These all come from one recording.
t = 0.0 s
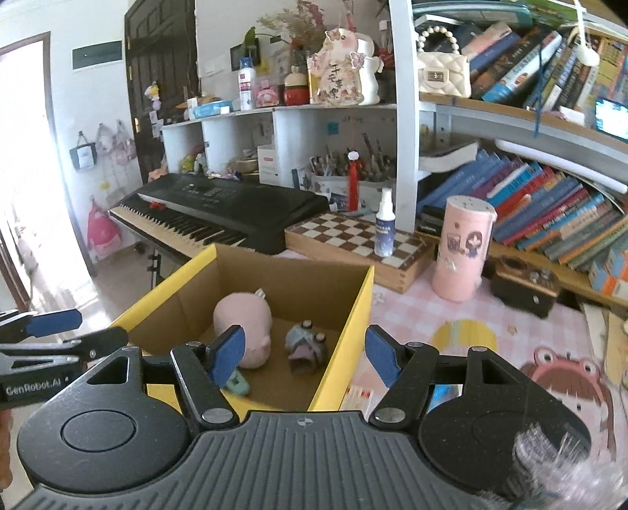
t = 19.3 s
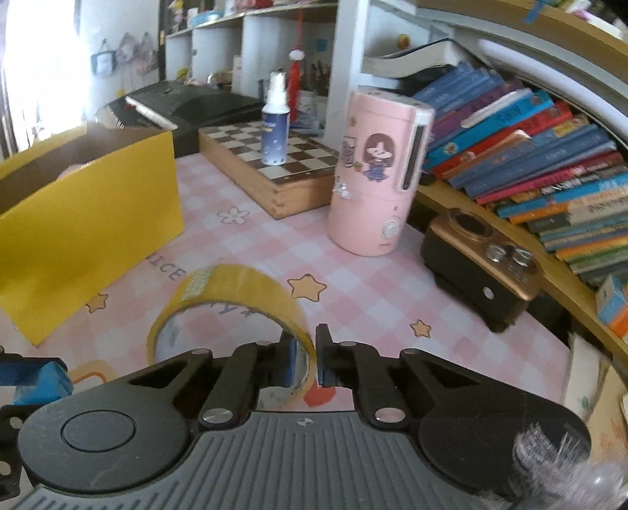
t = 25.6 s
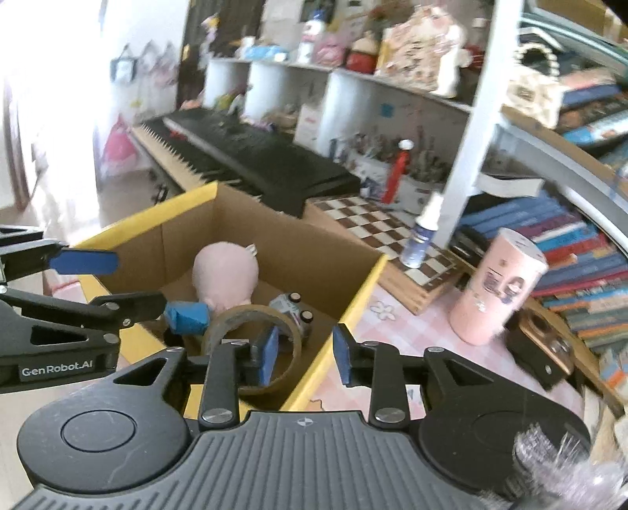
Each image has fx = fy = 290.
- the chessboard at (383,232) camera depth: 48.7 centimetres
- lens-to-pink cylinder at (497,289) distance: 32.0 centimetres
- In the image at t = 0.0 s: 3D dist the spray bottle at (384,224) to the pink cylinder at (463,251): 13.8 centimetres
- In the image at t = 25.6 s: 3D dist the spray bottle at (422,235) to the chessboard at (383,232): 10.9 centimetres
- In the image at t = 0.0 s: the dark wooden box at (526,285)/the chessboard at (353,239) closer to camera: the dark wooden box
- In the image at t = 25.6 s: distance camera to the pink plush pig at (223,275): 29.5 centimetres
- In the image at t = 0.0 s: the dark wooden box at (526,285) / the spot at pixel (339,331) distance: 32.3 centimetres
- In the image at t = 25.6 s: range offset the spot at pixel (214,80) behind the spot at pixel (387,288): 67.3 centimetres
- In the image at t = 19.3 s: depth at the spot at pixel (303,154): 38.9 centimetres
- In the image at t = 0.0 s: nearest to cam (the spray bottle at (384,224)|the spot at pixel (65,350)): the spot at pixel (65,350)
